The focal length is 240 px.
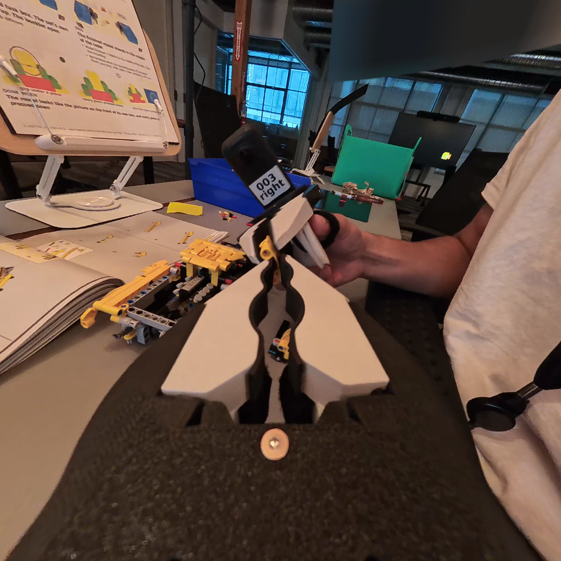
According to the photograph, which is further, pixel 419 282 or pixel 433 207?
pixel 433 207

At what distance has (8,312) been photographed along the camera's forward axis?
0.206 m

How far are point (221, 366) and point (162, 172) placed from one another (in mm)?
4396

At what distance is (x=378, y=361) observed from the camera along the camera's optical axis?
0.072 m

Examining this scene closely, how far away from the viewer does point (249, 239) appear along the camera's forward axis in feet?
0.548

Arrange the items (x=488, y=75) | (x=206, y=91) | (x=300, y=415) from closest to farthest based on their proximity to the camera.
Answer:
(x=300, y=415) → (x=206, y=91) → (x=488, y=75)

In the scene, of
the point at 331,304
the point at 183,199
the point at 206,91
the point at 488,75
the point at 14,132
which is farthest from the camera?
the point at 488,75

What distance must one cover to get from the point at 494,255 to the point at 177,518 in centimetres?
33.0

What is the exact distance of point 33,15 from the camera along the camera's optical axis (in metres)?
0.317

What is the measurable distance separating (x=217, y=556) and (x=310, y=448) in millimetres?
22

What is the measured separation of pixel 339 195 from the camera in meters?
1.153

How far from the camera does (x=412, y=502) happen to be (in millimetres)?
42

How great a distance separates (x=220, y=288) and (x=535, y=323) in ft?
1.042

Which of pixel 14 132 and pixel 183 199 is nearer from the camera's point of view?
pixel 14 132

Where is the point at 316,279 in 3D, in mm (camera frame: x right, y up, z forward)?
(17, 0, 110)

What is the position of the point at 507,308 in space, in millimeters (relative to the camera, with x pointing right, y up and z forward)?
(235, -29, 243)

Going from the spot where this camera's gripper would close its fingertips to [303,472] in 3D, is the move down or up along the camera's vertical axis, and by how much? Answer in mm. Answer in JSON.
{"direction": "down", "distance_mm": 52}

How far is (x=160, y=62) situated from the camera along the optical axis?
387.1 cm

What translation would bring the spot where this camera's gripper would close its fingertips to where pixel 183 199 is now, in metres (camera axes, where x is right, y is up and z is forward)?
(-0.267, 0.207, 0.492)

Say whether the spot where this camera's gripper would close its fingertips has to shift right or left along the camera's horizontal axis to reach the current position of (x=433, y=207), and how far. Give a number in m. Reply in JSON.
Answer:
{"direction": "right", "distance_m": 0.845}

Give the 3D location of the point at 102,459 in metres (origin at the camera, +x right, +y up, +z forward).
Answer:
(-0.038, -0.038, 0.051)

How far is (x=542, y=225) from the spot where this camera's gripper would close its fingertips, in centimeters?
25.3

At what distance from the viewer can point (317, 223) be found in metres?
0.210

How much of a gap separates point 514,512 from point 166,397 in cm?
27.3

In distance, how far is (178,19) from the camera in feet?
12.695

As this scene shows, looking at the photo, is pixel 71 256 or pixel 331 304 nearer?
pixel 331 304

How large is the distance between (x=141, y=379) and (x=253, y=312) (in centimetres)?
4.2
